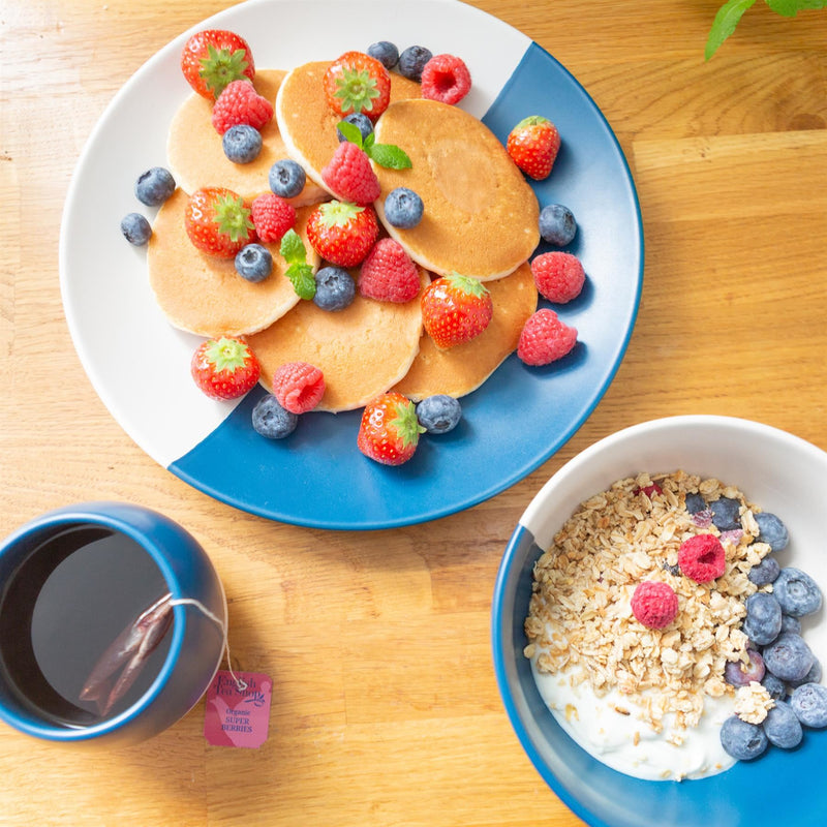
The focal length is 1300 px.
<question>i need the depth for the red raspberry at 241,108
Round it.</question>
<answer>About 23 inches.</answer>
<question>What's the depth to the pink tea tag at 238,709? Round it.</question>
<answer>About 24 inches.</answer>
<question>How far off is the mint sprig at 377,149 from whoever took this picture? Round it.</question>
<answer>About 23 inches.</answer>
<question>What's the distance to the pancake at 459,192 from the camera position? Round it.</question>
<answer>About 24 inches.</answer>
